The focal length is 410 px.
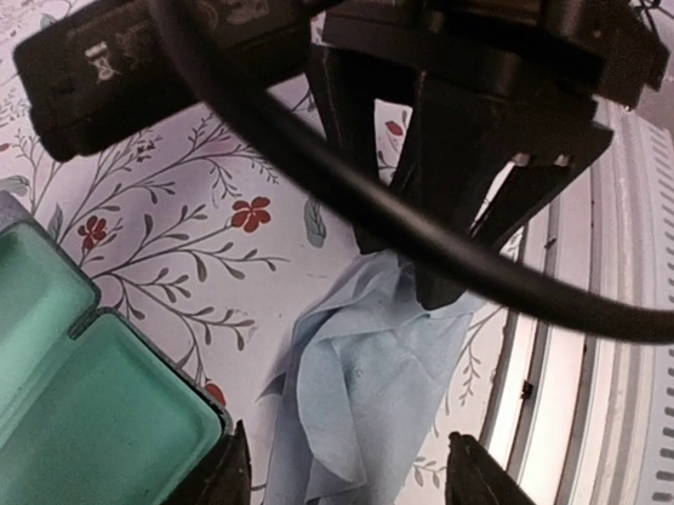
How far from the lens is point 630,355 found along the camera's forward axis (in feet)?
0.540

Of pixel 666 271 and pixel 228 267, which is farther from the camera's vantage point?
pixel 666 271

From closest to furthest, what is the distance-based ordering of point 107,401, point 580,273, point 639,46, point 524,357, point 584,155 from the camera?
point 639,46 → point 584,155 → point 107,401 → point 524,357 → point 580,273

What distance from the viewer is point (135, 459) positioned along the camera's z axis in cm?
12.6

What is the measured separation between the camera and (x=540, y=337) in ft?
0.545

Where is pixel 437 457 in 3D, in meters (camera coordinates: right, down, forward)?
(0.038, 0.078, 0.141)

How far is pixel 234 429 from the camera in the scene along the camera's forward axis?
12.5 cm

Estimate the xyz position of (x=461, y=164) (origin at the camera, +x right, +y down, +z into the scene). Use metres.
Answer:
(0.027, -0.019, 0.085)

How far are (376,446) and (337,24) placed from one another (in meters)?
0.141

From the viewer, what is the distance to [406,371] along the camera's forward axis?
0.154 meters

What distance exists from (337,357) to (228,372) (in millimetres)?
41

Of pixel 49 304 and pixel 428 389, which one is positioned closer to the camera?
pixel 49 304

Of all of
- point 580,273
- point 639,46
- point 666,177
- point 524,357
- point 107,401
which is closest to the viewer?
point 639,46

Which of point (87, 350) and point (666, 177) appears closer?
point (87, 350)

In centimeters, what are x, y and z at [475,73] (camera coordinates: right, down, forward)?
(2.7, -3.5, 7.2)

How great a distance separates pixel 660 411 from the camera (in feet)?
0.501

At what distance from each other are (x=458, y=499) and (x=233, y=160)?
0.164 meters

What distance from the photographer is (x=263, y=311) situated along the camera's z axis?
158 millimetres

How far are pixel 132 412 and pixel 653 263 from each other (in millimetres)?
269

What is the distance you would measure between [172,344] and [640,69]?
0.174 m

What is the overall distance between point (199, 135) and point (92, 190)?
5.9cm

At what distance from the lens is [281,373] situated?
0.149 metres

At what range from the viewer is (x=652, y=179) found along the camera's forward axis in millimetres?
218
